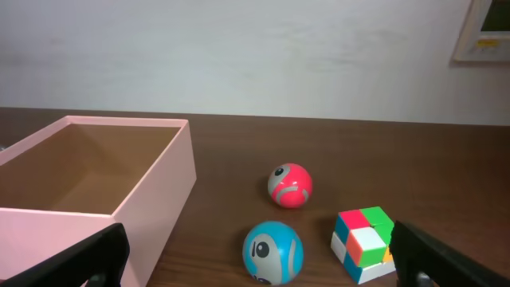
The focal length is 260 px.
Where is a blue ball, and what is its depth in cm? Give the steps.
Position in the image: (273, 245)
Opposite edges: (242, 253), (303, 253)
Size in the image = 303 − 242 = 61 px
True size ≈ 5.7 cm
Distance from the camera = focal length × true size / size in the image = 260 × 5.7 / 61 = 24.3 cm
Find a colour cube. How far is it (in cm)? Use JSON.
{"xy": [363, 227], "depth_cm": 25.9}
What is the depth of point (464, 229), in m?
0.321
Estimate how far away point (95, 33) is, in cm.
58.9
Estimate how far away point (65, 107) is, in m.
0.691
